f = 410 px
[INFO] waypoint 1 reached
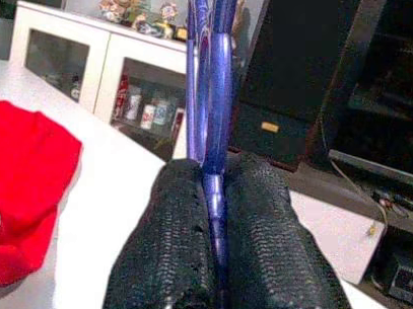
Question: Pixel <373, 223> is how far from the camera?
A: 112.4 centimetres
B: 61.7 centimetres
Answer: A: 112.4 centimetres

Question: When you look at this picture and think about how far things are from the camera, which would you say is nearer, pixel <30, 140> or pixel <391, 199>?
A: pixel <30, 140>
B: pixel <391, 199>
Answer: A: pixel <30, 140>

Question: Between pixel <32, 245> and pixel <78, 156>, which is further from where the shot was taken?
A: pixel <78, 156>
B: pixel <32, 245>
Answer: A: pixel <78, 156>

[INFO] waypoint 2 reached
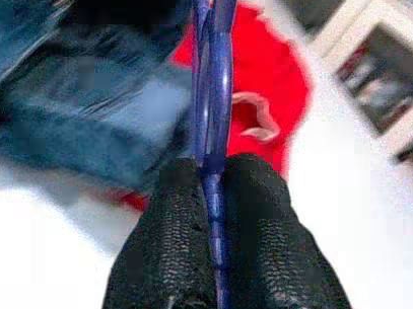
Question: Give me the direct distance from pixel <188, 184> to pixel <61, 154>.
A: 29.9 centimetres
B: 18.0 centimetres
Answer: B: 18.0 centimetres

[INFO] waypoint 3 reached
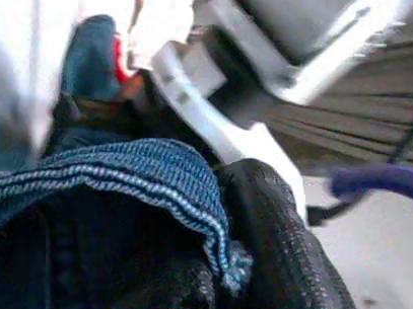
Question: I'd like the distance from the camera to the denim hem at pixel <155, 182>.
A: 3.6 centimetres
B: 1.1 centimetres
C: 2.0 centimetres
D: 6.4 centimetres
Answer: D: 6.4 centimetres

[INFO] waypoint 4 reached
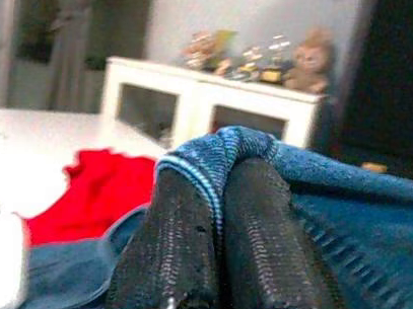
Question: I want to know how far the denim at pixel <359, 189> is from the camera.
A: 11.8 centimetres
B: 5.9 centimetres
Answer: A: 11.8 centimetres

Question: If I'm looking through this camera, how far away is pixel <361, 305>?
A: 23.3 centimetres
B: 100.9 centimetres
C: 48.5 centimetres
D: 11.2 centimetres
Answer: D: 11.2 centimetres

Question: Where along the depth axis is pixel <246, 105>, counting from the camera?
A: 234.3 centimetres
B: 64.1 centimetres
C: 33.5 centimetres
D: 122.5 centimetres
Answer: D: 122.5 centimetres

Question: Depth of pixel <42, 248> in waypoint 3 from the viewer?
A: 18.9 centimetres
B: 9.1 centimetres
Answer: B: 9.1 centimetres

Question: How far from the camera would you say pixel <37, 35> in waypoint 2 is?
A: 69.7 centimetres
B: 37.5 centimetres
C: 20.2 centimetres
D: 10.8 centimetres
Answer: C: 20.2 centimetres

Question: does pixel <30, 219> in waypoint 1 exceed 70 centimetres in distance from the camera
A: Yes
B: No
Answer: B: No

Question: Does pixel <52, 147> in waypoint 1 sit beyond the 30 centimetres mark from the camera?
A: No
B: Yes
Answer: B: Yes

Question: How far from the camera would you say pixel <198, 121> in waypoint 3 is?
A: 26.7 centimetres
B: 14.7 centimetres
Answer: B: 14.7 centimetres

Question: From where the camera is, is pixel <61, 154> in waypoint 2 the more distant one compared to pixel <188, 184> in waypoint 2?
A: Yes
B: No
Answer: A: Yes

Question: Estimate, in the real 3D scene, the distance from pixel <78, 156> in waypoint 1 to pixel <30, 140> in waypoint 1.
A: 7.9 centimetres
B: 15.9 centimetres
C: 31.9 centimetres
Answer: A: 7.9 centimetres

